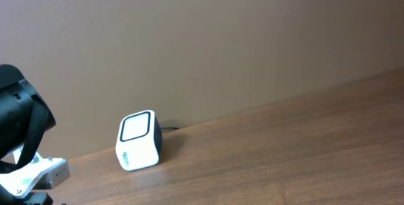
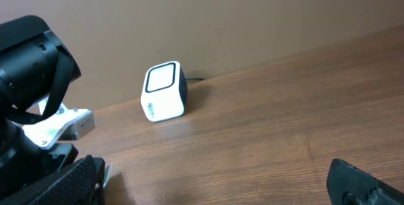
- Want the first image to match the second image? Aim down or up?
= down
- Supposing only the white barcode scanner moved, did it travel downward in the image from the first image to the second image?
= no
